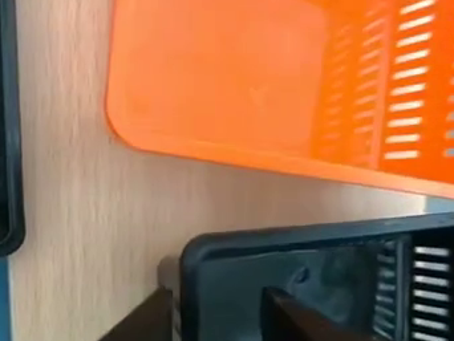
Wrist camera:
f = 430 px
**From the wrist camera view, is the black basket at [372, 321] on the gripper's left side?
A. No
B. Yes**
A

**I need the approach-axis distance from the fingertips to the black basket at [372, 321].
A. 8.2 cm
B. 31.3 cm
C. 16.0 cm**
A

